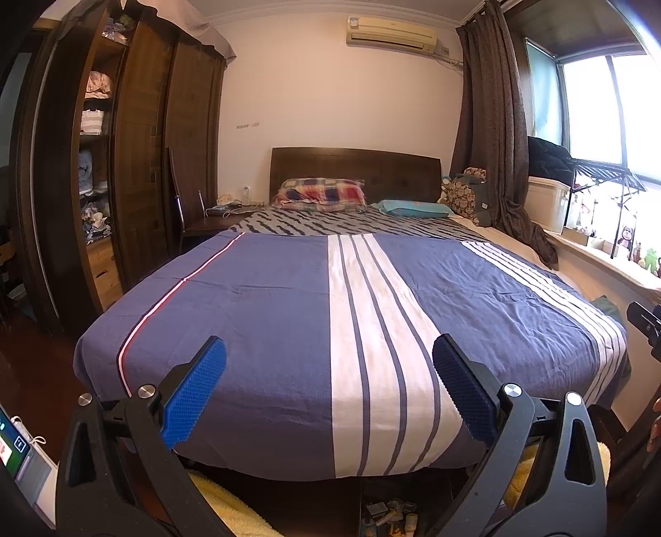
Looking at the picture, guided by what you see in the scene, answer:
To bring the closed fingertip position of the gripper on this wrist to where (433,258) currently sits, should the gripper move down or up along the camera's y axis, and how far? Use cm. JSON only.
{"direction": "up", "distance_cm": 6.3}

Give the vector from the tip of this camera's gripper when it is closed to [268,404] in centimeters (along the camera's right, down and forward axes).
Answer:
(-8.8, 15.8, 18.1)

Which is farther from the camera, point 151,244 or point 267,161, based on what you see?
point 267,161

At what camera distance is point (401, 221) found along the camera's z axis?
5.157ft

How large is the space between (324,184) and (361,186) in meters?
0.388

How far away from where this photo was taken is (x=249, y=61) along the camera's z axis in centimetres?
173.4

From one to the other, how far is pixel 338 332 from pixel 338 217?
1.212 m

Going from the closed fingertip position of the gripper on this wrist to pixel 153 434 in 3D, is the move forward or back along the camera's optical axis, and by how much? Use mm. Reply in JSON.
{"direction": "back", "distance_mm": 85}

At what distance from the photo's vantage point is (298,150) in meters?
2.012

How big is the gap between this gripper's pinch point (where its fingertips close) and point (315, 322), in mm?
359

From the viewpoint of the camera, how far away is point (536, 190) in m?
1.203

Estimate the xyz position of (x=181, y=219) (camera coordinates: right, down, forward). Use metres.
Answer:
(-1.017, -0.319, 1.489)

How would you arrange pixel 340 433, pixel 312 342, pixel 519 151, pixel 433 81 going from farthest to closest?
pixel 433 81
pixel 519 151
pixel 312 342
pixel 340 433

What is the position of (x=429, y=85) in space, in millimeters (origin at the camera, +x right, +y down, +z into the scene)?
(917, -1685, 1798)

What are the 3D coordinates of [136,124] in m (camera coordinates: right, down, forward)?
(-1.156, -0.845, 0.992)

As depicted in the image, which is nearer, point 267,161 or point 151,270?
point 151,270

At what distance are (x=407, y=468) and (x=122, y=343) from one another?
23.61 inches

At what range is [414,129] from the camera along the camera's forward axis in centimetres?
197.3

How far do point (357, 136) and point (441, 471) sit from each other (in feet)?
7.484

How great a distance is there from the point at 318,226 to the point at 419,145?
4.651ft

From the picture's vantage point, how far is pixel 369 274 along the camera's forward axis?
71.6 centimetres

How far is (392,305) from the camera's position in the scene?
546mm

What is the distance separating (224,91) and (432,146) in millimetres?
2034

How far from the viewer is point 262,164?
210.4 cm

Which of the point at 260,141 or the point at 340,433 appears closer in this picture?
the point at 340,433

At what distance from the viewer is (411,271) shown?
0.740 meters

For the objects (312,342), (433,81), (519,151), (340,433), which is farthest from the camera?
(433,81)
